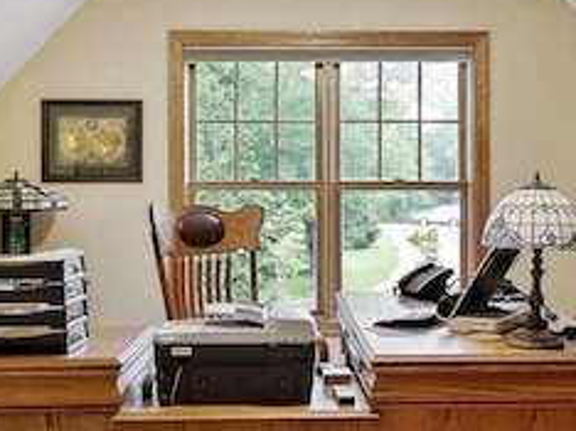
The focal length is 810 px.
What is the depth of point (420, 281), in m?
3.29
